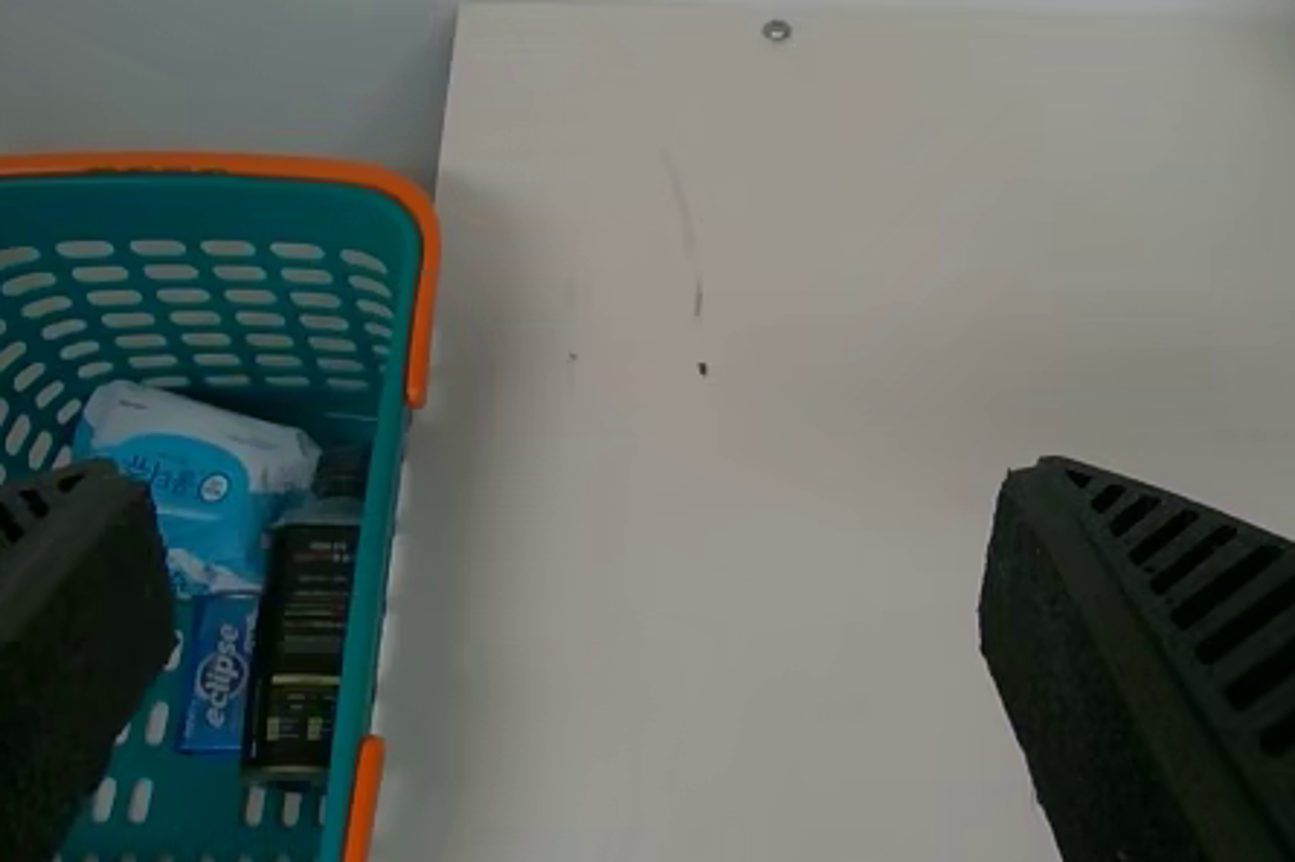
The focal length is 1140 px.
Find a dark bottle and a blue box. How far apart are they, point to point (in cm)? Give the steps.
Dark bottle: at (317, 538), depth ≈ 54.3 cm
Blue box: at (222, 642), depth ≈ 55.9 cm
Difference across the image ≈ 7.5 cm
Depth difference = 55.9 - 54.3 = 1.6 cm
Distance = √(difference across the image² + depth difference²) = √(7.5² + 1.6²) = 7.7 cm
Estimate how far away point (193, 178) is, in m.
0.502
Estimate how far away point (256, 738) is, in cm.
50.5
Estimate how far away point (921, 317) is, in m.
0.514
